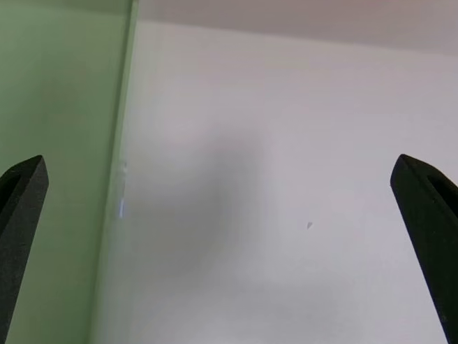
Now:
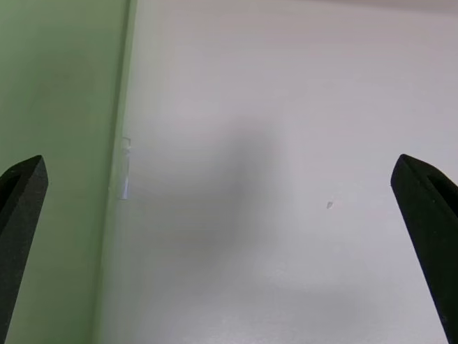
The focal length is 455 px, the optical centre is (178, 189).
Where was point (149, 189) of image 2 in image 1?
[143, 207]
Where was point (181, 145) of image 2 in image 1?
[172, 166]
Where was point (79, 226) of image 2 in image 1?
[78, 241]
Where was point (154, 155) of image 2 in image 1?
[148, 175]
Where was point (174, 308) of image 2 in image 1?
[166, 318]
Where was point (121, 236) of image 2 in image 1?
[117, 250]
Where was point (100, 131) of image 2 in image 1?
[99, 153]
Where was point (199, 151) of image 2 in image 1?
[189, 172]
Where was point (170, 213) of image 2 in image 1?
[162, 229]
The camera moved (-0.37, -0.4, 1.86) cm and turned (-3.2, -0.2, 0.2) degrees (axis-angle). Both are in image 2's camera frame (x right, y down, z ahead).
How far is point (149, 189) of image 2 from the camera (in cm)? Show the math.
Match in image 1: (143, 207)
Lens distortion: small
Without the rotation = (143, 207) rotated by (3.2, 0.2, -0.2) degrees = (145, 182)
Shift in y = 182 - 189 = -7 px, too small to triangulate
Estimated depth ~ 22.2 cm
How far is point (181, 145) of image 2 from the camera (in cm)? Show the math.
Match in image 1: (172, 166)
Lens distortion: small
Without the rotation = (172, 166) rotated by (3.2, 0.2, -0.2) degrees = (173, 140)
Shift in x = 173 - 181 = -8 px, too small to triangulate
Estimated depth ~ 22.6 cm
